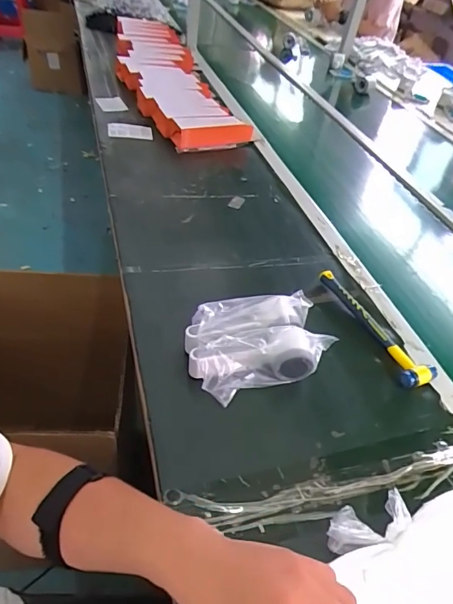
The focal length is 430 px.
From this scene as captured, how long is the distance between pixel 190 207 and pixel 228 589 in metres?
0.72

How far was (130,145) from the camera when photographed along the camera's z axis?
1.05 metres

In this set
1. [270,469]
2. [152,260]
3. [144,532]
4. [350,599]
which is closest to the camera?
[350,599]

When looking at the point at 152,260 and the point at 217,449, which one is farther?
the point at 152,260

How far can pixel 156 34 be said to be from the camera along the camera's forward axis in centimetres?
165.1

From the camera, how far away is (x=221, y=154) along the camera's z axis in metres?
1.09

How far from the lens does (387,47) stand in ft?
6.66

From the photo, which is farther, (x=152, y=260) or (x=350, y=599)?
(x=152, y=260)

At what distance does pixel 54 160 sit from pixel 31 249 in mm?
763

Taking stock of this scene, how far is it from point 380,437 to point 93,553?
37.0cm

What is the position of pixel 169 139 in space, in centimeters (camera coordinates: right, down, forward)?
(-14.4, -41.2, 110.0)

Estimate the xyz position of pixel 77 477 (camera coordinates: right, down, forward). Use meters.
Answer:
(-0.128, 0.151, 0.373)

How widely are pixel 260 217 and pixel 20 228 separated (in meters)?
1.49

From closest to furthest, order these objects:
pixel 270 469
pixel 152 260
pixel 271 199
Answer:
pixel 270 469 → pixel 152 260 → pixel 271 199

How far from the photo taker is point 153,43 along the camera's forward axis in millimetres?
1636

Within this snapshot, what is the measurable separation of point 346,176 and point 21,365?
113.1cm

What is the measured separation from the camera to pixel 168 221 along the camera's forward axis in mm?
834

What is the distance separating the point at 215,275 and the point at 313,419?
12.00 inches

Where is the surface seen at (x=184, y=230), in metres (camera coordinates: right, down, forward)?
(-0.079, -0.134, 0.815)

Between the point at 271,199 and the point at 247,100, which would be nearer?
the point at 271,199

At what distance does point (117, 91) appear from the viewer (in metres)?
1.29

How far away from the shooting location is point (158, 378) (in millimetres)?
586

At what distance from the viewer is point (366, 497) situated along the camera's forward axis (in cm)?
48.4
